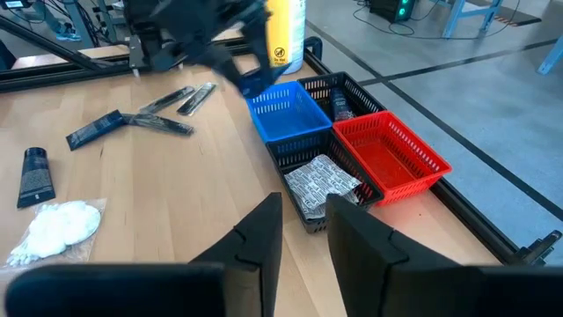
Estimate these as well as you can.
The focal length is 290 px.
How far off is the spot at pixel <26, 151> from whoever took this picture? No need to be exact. 45 cm from the camera.
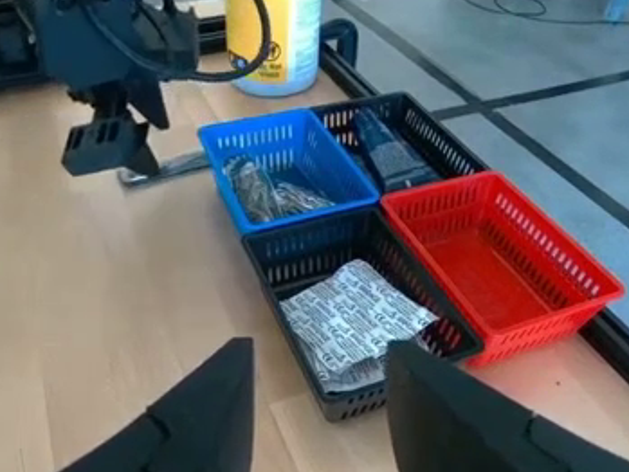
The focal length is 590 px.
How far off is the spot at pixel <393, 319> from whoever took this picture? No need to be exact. 41 cm from the camera.
